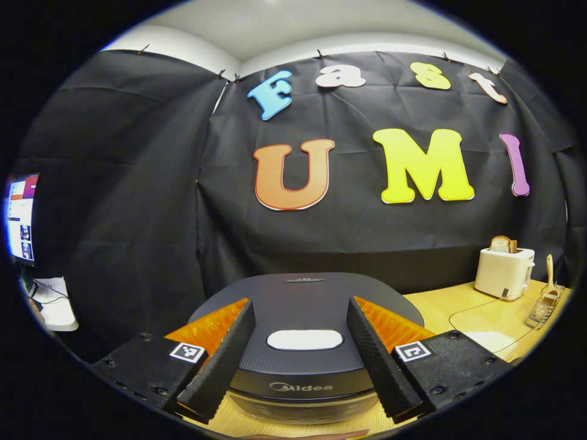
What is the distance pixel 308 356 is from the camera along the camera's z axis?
9.6 cm

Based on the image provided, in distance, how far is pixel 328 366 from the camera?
0.275 ft

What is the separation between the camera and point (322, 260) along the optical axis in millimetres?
606

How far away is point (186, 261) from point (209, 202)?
297 millimetres

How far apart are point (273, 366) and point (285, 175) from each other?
26.27 inches

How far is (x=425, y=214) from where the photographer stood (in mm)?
511

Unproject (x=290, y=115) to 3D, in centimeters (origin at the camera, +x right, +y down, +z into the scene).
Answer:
(-2.2, -51.2, 72.8)

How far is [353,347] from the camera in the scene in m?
0.101

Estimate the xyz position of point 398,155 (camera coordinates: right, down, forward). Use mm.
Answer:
(343, -245, 540)

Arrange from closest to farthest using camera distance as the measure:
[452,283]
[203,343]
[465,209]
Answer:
[203,343]
[465,209]
[452,283]

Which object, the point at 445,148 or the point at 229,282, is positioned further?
the point at 229,282

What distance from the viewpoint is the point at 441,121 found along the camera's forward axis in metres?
0.463

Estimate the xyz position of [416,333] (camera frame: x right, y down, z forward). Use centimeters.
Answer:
(6.9, 7.5, 7.6)

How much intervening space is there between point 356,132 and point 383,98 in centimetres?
23.2

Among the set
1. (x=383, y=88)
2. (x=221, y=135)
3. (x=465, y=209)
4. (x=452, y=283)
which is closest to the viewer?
(x=465, y=209)

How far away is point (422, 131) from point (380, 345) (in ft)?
2.368

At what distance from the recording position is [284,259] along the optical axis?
646 mm

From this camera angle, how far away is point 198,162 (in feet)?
2.583

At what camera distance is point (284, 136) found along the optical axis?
0.724m

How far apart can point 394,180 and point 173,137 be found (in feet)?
3.041

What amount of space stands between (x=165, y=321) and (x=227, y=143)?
0.923 metres

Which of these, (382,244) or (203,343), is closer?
(203,343)

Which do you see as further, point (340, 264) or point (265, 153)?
point (265, 153)
